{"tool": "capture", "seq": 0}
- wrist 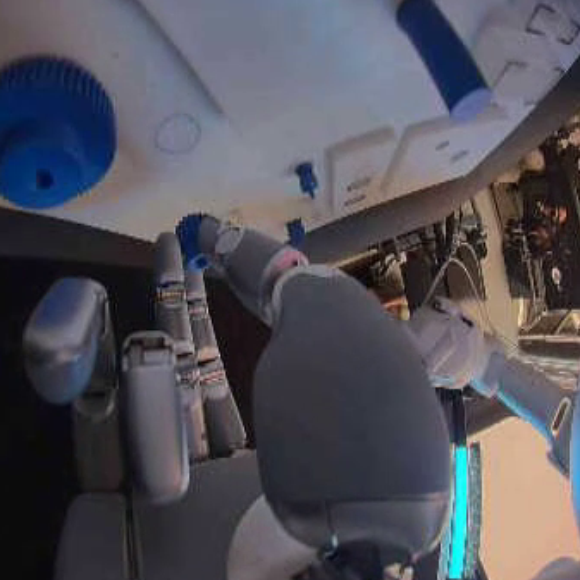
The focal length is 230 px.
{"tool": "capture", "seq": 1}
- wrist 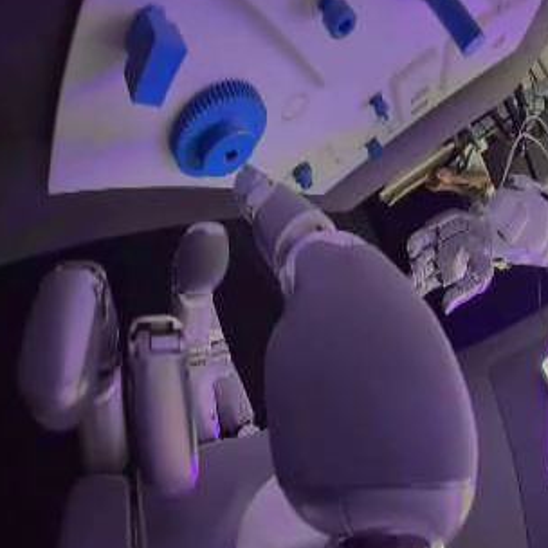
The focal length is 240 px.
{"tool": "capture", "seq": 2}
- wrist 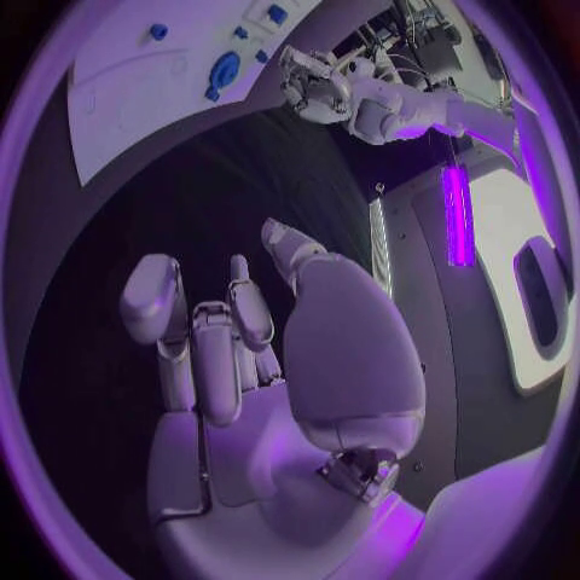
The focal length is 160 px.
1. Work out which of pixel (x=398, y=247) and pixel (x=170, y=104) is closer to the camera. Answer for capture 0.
pixel (x=170, y=104)
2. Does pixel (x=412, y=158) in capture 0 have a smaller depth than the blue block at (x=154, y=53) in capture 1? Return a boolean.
false
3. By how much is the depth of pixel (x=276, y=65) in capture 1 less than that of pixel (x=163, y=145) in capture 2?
7.9 cm
